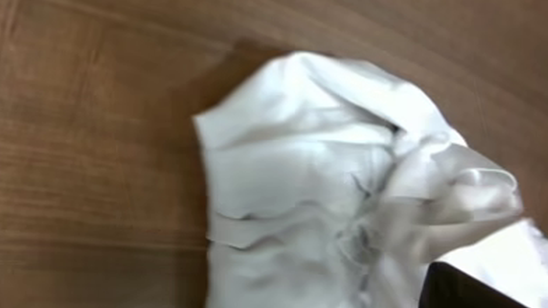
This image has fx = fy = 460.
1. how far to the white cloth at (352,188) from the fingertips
162 millimetres.
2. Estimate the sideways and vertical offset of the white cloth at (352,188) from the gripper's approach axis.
Right: 77 millimetres / down: 62 millimetres.
